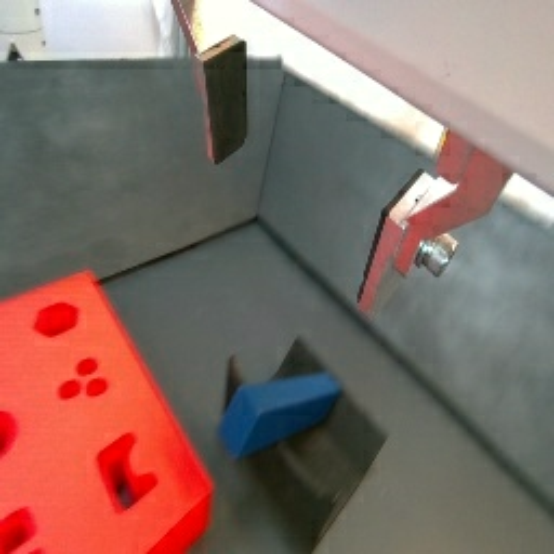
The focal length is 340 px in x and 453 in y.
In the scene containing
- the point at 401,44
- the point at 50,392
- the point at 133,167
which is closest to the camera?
the point at 401,44

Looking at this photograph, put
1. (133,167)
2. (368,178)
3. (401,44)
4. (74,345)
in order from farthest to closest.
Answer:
1. (368,178)
2. (133,167)
3. (74,345)
4. (401,44)

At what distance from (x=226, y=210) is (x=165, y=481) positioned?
349 mm

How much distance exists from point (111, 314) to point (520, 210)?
488 millimetres

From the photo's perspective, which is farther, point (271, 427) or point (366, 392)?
point (366, 392)

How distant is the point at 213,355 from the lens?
390 mm

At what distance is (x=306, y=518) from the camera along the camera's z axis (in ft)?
0.875

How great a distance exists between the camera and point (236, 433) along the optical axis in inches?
8.80

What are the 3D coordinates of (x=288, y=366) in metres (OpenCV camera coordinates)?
(0.020, 0.073, 0.376)

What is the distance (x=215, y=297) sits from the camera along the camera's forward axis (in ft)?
1.473

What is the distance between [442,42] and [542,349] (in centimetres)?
42.7

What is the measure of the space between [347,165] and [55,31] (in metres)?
0.749

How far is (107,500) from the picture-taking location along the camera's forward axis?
230mm

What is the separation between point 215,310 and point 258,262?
105mm

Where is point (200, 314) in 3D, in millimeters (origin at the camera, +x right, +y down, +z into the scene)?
(-88, 33, 425)

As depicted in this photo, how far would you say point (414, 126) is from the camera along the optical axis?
1.806ft

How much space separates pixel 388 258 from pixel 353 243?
0.398 m

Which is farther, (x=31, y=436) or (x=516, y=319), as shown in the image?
(x=516, y=319)

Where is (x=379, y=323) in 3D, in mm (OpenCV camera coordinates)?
(146, 44, 451)

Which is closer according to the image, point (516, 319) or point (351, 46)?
point (351, 46)

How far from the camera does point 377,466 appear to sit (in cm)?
34.1

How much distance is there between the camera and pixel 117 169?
439mm

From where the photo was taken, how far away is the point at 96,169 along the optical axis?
0.423m
